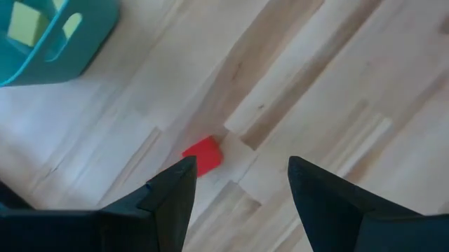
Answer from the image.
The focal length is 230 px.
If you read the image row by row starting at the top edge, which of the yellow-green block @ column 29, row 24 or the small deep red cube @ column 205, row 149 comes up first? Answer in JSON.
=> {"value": "the yellow-green block"}
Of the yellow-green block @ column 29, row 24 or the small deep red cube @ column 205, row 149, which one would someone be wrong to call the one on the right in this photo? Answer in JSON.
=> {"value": "the yellow-green block"}
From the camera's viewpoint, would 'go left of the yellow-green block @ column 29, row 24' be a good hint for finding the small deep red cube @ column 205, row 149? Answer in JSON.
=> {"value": "no"}
